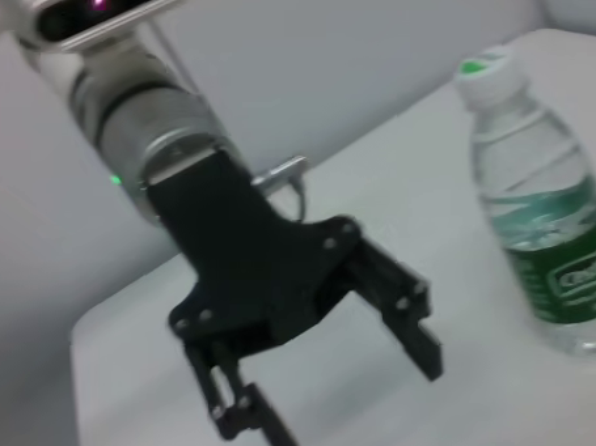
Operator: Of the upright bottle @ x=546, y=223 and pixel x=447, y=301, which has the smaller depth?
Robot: For the upright bottle @ x=546, y=223 versus pixel x=447, y=301, closer to the camera is the upright bottle @ x=546, y=223.
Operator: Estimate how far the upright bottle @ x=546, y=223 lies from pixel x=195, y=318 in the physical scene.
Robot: From pixel x=195, y=318 to the upright bottle @ x=546, y=223 it is 7.1 in.
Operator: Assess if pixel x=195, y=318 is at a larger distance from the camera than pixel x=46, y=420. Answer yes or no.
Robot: no
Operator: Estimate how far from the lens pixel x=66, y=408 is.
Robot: In this image, the depth of pixel x=66, y=408 is roughly 34.2 in.
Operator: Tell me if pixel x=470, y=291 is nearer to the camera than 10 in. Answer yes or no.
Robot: no
